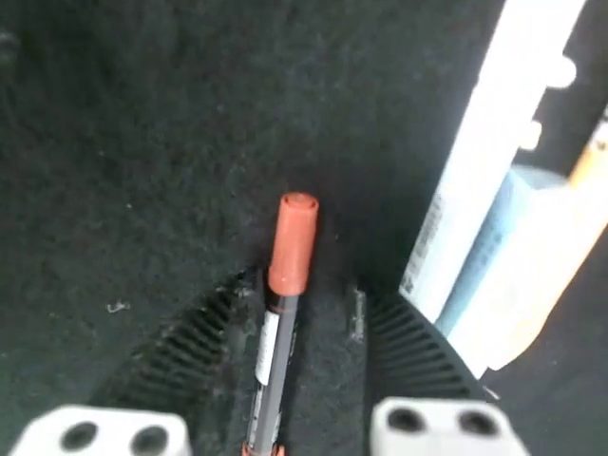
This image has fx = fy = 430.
Hey, how wide's the red-brown cap near (296, 223) in centimeters?
1.0

